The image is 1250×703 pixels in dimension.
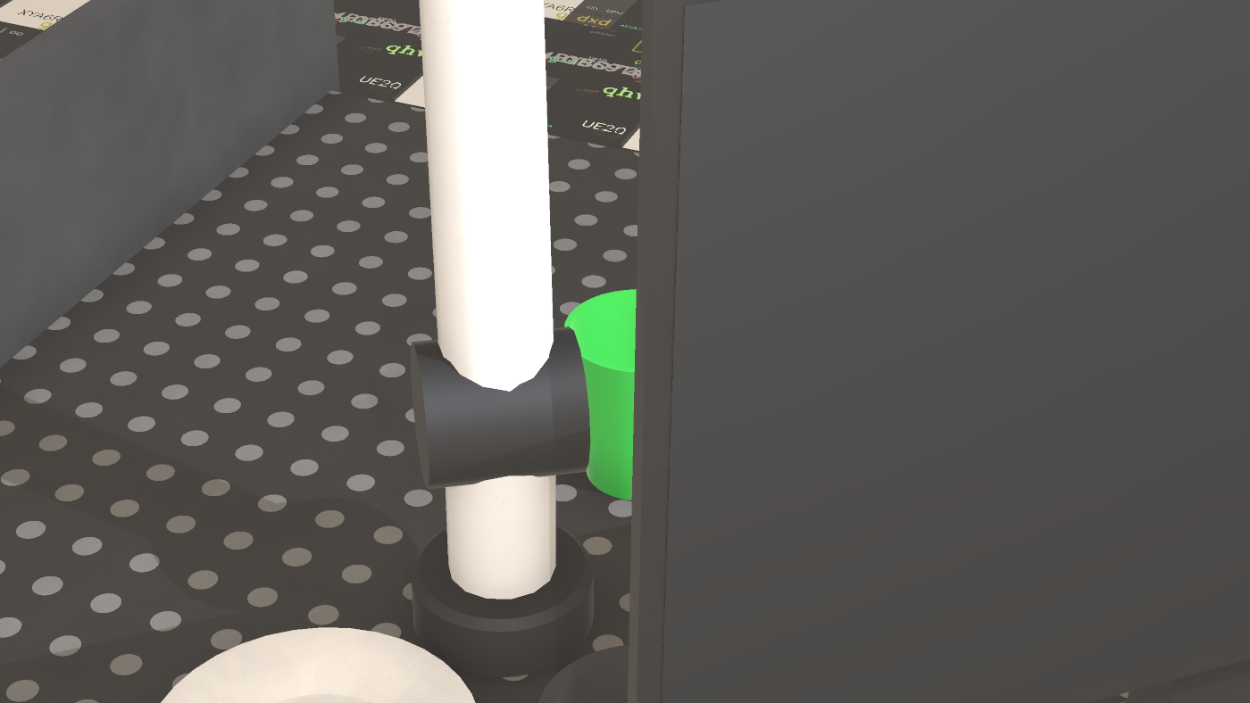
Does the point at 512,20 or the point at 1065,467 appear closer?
the point at 1065,467

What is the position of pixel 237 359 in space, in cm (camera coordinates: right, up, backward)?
(-21.9, -0.5, -117.8)

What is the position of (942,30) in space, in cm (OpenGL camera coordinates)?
(9.1, 9.2, -59.9)

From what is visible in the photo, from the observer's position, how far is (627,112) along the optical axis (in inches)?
132.32

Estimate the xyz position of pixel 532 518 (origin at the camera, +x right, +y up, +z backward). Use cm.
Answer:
(-4.1, -7.5, -93.4)

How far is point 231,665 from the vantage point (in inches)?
37.18

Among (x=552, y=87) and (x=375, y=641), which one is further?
(x=552, y=87)

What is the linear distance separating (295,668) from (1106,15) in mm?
504

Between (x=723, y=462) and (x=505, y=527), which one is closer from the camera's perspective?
(x=723, y=462)

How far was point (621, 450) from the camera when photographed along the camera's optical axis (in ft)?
3.456

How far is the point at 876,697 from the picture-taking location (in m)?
0.741

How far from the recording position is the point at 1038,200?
2.120 feet

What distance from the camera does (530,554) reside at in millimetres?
945

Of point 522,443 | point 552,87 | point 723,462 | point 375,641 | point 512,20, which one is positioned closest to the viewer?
point 723,462

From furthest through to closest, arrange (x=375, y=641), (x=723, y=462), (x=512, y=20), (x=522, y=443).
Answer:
(x=375, y=641)
(x=522, y=443)
(x=512, y=20)
(x=723, y=462)

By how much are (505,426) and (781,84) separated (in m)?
0.338

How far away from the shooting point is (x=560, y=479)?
1.089 meters

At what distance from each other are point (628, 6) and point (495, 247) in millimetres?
2901

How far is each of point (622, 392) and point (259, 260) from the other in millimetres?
337

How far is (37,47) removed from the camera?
1.153 meters

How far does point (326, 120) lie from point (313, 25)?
6.5 cm

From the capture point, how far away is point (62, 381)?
115.7 cm

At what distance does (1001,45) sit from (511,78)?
0.902 feet
